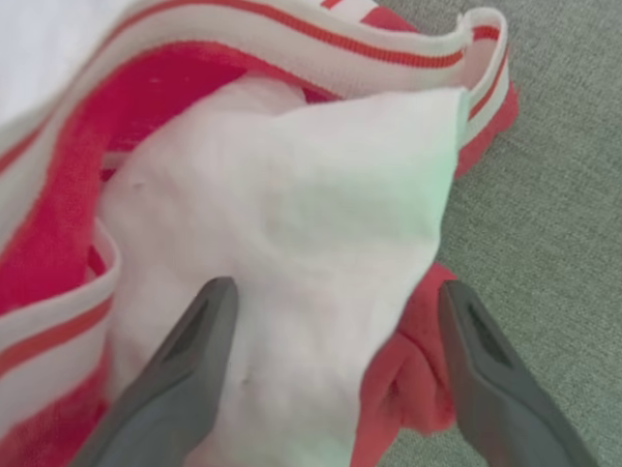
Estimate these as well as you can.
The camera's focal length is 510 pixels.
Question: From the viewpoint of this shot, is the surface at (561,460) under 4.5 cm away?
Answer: Nope.

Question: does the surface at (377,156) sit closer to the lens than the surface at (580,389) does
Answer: Yep.

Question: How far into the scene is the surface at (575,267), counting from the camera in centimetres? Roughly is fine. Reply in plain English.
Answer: From the lens, the surface at (575,267) is about 14 cm away.

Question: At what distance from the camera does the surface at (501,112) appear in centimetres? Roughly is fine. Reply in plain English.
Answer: Looking through the camera, the surface at (501,112) is about 14 cm away.

